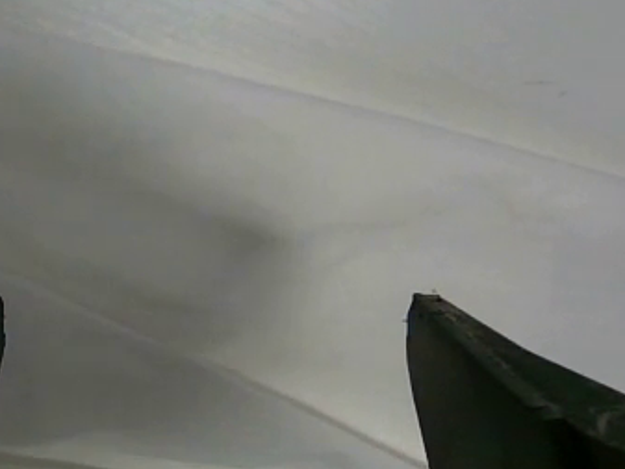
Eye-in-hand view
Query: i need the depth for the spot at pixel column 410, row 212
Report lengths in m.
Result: Approx. 0.217 m
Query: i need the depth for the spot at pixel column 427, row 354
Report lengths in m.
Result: Approx. 0.137 m
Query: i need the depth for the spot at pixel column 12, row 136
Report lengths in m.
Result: Approx. 0.168 m
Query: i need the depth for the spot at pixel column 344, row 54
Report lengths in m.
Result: Approx. 0.191 m
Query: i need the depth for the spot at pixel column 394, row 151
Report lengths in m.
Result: Approx. 0.208 m
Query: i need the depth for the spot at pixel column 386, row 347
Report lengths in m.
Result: Approx. 0.233 m
